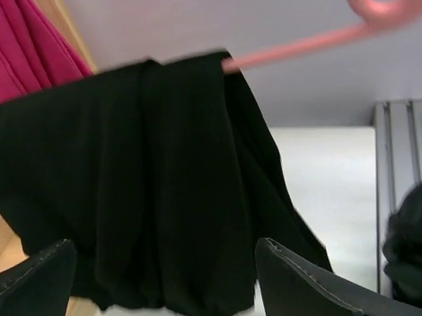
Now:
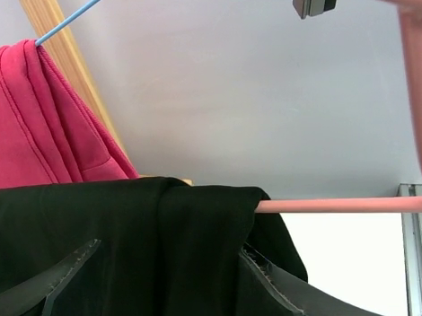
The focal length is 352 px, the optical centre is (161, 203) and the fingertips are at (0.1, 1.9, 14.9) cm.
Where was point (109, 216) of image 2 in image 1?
[96, 103]
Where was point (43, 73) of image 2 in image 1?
out of view
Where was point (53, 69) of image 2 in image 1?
out of view
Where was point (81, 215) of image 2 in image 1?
[73, 107]
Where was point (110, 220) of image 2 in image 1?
[98, 106]
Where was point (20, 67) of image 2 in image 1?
out of view
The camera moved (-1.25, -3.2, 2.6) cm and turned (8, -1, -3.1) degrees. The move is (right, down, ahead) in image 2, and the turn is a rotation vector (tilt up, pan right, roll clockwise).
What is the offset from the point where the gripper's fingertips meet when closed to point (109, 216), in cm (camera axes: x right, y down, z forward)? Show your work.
In image 1: (96, 103)
Lens distortion: small
With the camera's turn undone = (96, 103) rotated by (-8, 1, 3.1) degrees = (108, 152)
Disparity in y = 152 - 216 = -64 px
Pixels from centre = 152 - 203 = -51 px
Depth = (focal length × move down - pixels from centre × move ahead) / disparity = (352 × (-3.2) - (-51) × 2.6) / (-64) = (-1126.4 - (-132.6)) / (-64) = -993.8 / (-64) = 15.5 cm
Right of the camera = (x - centre x) × depth / focal length = (109 - 161) × 15.5 / 352 = -2.3 cm
Down from the camera = (y - centre y) × depth / focal length = (216 - 203) × 15.5 / 352 = 0.6 cm
Offset = (right, down, depth) - fingertips = (-2.3, 0.6, 15.5) - (0.1, 1.9, 14.9) = (-2.4, -1.3, 0.6) cm
Between the fingers? maybe
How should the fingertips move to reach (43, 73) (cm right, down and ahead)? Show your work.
In image 1: out of view, so can't triangulate
Depth ≈ 32.7 cm
Right of the camera ≈ -11.1 cm
Down from the camera ≈ -12.2 cm
Offset = (right, down, depth) - fingertips = (-11.1, -12.2, 32.7) - (0.1, 1.9, 14.9) = (-11.2, -14.1, 17.8) cm
Between the fingers? no
